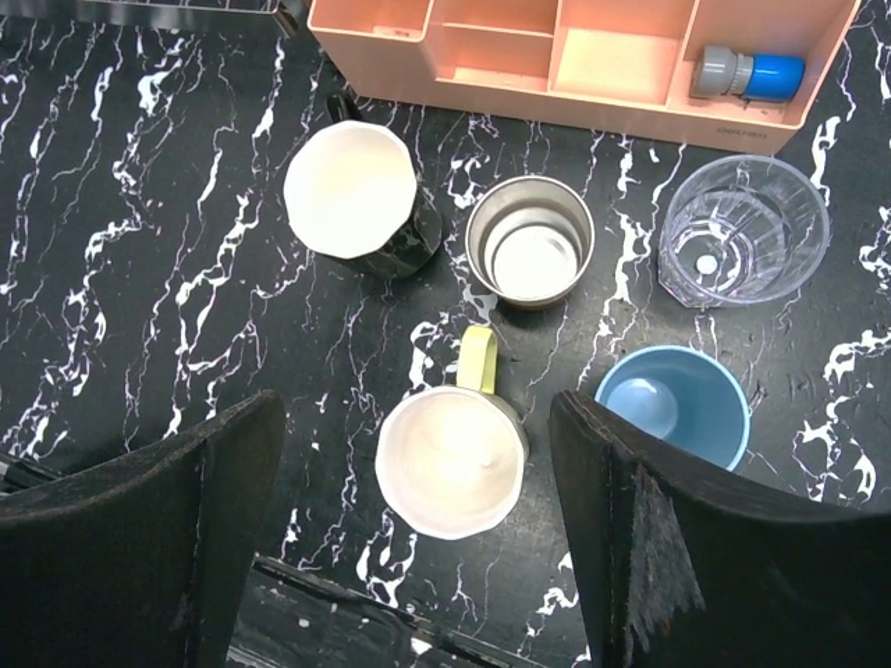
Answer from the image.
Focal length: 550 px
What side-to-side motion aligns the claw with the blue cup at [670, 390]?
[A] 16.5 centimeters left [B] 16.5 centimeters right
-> [B]
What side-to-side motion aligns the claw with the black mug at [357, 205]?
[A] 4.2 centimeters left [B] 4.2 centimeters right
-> [A]
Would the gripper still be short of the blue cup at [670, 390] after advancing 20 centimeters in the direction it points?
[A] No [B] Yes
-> [A]
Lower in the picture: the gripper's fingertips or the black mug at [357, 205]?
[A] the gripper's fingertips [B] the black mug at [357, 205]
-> [A]
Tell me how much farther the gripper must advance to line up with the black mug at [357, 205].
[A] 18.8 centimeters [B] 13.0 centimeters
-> [A]
